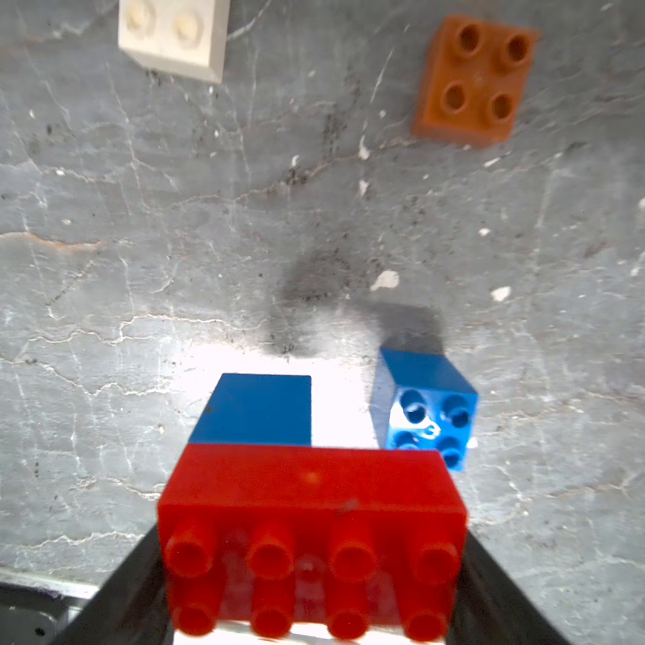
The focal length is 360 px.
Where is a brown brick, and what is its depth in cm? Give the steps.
Pixel: (473, 84)
Edges: (424, 72), (523, 93)
Span in the image = sqrt((523 - 424)**2 + (93 - 72)**2) = 101 px
Actual span ~ 3.4 cm
Distance = focal length * actual span / span in the image = 360 * 3.4 / 101 = 12.1 cm
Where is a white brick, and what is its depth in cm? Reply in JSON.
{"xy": [174, 33], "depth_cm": 12.0}
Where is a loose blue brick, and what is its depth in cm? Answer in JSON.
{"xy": [427, 409], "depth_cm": 13.1}
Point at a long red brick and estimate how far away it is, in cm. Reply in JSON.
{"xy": [312, 490], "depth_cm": 7.8}
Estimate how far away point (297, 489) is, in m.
0.079
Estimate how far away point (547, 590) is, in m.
0.205
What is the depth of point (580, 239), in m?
0.155
